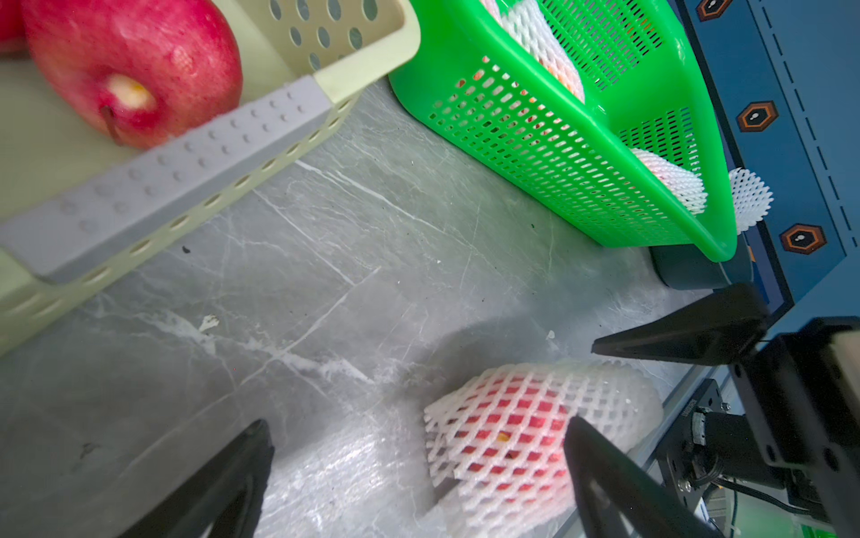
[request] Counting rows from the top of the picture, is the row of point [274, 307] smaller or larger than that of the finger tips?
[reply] smaller
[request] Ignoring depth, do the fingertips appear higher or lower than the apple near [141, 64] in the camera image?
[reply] lower
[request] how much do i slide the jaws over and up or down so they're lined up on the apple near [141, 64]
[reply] 9.0 cm left, 9.8 cm up
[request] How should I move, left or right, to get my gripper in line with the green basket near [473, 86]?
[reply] right
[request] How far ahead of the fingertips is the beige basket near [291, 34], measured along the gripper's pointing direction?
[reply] 13.6 cm
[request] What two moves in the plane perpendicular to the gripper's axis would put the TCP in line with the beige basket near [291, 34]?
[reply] 7.0 cm left, 11.8 cm up
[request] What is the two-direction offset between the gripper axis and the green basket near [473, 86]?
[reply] 3.1 cm right, 9.5 cm up
